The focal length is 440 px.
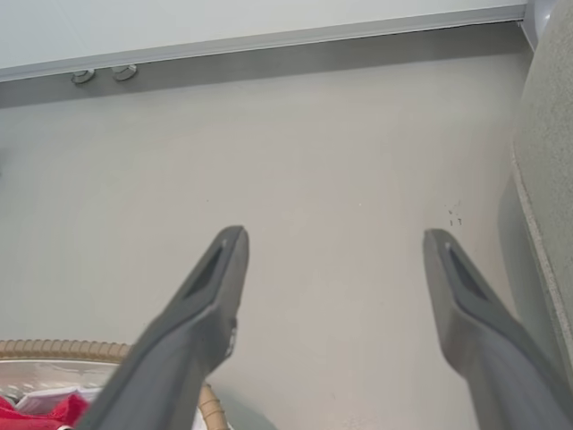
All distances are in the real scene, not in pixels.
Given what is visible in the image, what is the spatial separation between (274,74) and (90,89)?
29.6 centimetres

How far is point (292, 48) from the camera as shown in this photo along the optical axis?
0.648m

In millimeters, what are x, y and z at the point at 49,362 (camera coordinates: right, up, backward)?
(-149, -93, -288)

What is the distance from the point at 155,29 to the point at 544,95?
472 millimetres

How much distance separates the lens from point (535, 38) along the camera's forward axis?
473 millimetres

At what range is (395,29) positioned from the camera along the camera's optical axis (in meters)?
0.536

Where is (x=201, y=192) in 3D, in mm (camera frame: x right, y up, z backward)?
(-99, 26, -527)

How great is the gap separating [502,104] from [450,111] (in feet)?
0.201

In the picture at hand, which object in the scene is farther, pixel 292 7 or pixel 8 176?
pixel 8 176

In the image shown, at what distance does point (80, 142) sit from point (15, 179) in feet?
0.316

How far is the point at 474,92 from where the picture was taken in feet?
1.725

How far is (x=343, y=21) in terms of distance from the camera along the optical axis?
21.00 inches

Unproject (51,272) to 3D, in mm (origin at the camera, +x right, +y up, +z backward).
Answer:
(-262, -64, -510)

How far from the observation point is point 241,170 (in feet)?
1.750

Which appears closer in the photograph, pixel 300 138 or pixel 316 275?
pixel 316 275

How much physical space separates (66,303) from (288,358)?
252 millimetres

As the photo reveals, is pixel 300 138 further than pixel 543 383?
Yes

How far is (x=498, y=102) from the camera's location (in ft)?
1.670

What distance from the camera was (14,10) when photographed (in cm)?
55.3

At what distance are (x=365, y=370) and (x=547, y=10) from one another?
439 mm

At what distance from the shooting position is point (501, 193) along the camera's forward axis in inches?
17.39

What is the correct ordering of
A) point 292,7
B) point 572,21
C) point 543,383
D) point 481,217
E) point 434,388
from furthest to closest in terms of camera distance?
point 292,7 > point 481,217 > point 434,388 > point 572,21 > point 543,383

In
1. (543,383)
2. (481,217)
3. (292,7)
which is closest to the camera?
(543,383)
